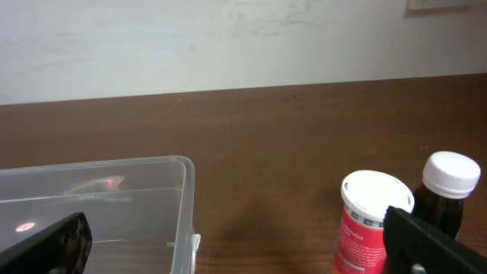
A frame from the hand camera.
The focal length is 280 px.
What's the sideways correction so the jaws line up with the white cap at pixel column 450, row 171? (Unit: mm)
Right 154 mm

In gripper-forward terms, how far away is the white cap at pixel column 450, row 171 from the tips? (Unit: mm)
About 90 mm

